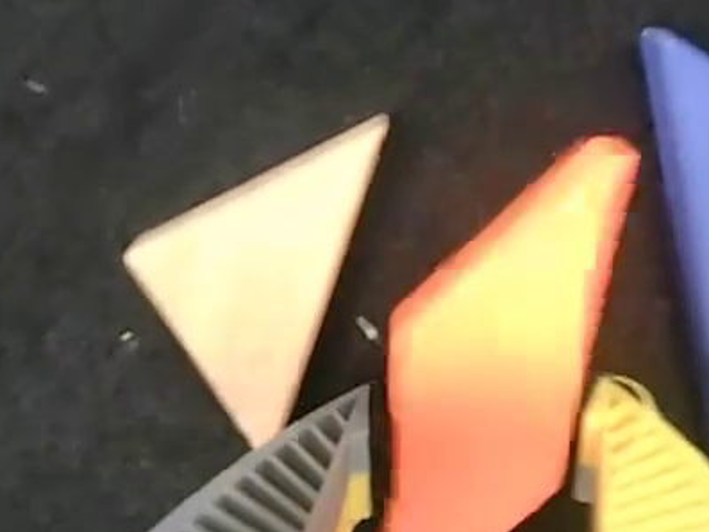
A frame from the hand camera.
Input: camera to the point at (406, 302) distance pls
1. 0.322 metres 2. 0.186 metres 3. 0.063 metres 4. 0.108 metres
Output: 4.
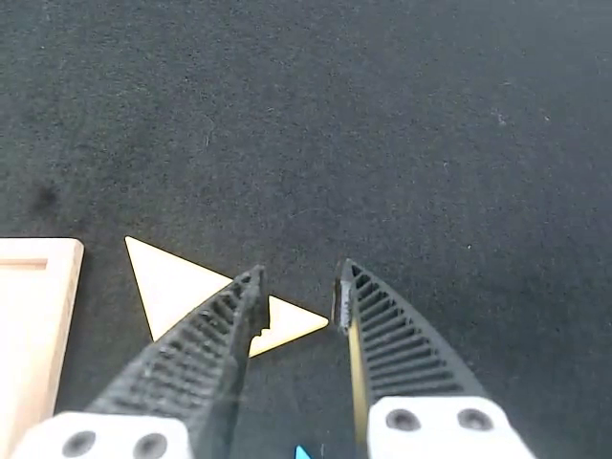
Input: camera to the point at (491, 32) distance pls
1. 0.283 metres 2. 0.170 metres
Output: 1.
